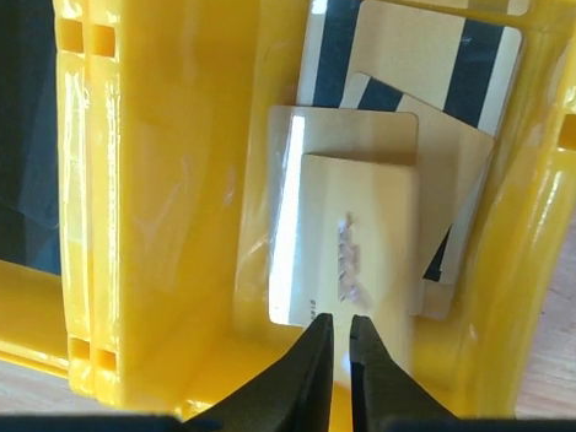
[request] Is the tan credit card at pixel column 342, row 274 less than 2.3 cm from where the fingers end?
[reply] No.
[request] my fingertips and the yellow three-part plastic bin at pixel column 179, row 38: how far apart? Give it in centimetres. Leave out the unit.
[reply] 9.2
